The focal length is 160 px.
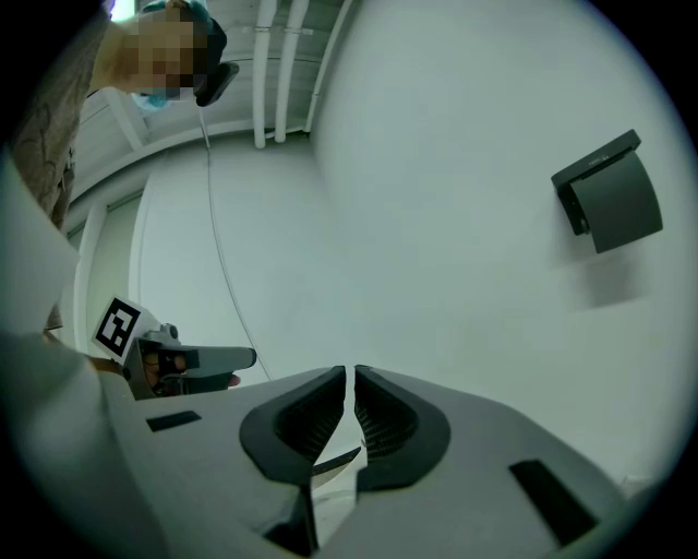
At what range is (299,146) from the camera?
141.0 centimetres

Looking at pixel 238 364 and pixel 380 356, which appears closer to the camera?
pixel 238 364

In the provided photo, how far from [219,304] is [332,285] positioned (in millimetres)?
718

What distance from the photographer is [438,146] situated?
37.6 cm

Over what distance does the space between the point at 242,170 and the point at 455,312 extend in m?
1.759

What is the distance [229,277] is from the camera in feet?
2.913

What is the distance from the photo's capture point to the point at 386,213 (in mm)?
686

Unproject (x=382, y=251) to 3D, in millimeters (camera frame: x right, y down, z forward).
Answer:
(157, -133, 773)

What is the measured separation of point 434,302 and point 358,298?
25.16 inches

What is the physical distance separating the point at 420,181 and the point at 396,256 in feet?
1.015

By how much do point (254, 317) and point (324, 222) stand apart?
2.738 ft

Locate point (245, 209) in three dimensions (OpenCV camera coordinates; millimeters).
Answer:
(-764, -518, 1042)

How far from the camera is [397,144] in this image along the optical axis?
51.7 cm

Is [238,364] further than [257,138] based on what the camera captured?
No

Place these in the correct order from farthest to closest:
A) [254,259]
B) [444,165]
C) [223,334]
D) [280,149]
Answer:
1. [280,149]
2. [254,259]
3. [223,334]
4. [444,165]

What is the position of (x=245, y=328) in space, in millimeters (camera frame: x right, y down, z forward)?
(-603, 284, 844)

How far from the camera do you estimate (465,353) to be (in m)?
0.437

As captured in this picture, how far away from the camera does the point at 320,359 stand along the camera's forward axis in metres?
0.935

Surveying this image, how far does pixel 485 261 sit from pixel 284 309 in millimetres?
988

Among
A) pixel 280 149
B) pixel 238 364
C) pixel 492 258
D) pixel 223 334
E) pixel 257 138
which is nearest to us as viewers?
pixel 238 364

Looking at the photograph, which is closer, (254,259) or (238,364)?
(238,364)

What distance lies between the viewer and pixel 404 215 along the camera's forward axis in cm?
59.0

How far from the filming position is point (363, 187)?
80.1 cm
